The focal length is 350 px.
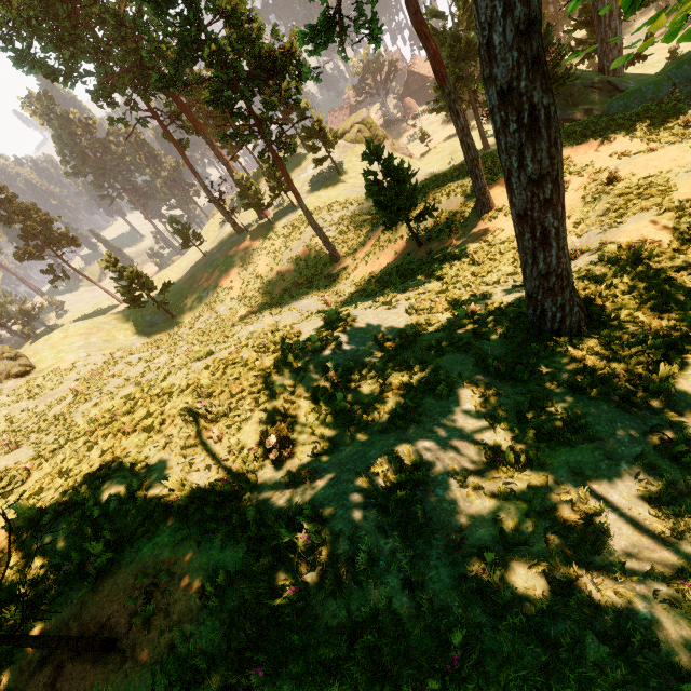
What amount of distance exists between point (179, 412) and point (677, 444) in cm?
986

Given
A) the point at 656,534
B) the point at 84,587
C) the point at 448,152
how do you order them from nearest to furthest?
the point at 656,534
the point at 84,587
the point at 448,152

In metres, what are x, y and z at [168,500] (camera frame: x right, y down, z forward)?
(-3.27, 2.87, 6.40)

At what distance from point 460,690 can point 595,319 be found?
7.83 metres

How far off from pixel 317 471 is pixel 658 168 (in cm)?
1630

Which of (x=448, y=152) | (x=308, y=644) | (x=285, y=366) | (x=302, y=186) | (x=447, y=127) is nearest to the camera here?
(x=308, y=644)

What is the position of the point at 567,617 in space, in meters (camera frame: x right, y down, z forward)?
(2.62, 3.21, 4.08)

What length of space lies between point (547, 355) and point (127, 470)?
9.80 meters

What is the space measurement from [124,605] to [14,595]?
250 centimetres

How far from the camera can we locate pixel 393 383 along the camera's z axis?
25.8 feet

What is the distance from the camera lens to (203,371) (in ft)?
33.2

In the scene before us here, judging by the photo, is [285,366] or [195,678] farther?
[285,366]

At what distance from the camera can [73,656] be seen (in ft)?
16.9

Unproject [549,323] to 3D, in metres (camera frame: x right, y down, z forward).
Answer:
(4.84, -0.53, 8.22)

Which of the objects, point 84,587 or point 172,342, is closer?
point 84,587

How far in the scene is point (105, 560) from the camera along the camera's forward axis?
231 inches

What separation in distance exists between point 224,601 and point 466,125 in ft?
57.5

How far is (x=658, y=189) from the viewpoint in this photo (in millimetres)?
11469

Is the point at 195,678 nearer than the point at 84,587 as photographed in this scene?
Yes

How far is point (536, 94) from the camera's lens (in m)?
5.27

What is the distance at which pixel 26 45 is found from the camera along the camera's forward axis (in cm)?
2994

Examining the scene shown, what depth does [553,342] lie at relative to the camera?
323 inches

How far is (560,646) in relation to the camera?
3.96 metres
